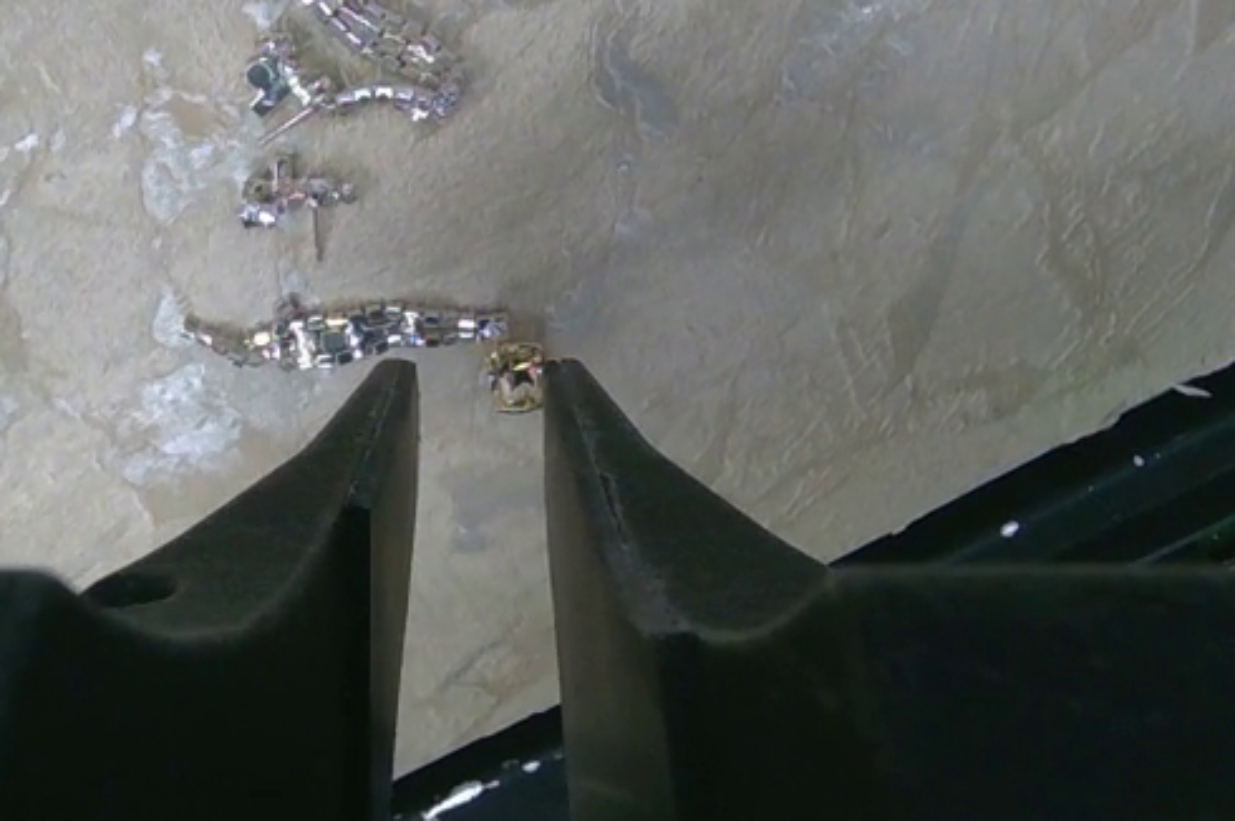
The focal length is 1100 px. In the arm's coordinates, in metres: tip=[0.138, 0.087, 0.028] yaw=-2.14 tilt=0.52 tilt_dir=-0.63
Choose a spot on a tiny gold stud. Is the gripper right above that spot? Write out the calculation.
Tiny gold stud: pixel (512, 373)
Going straight down, the gripper lands at: (476, 316)
Gap right in the image ≈ 0.005 m
Gap up in the image ≈ -0.010 m
Image right, in the arm's axes = (cos(yaw), sin(yaw)) = (cos(-2.14), sin(-2.14)) = (-0.539, -0.842)
Image up, in the arm's axes = (-sin(yaw), cos(yaw)) = (0.842, -0.539)
Move = gap right · image right + gap up · image up = 0.005 · (-0.539, -0.842) + (-0.010) · (0.842, -0.539) = (-0.011, 0.001) m
New position = tip + move = (0.138, 0.087) + (-0.011, 0.001) = (0.127, 0.088) m
Distance to move = √((-0.011)² + 0.001²) = 0.011 m
Lined up (within 0.02 m)? 0.011 < 0.02, so yes
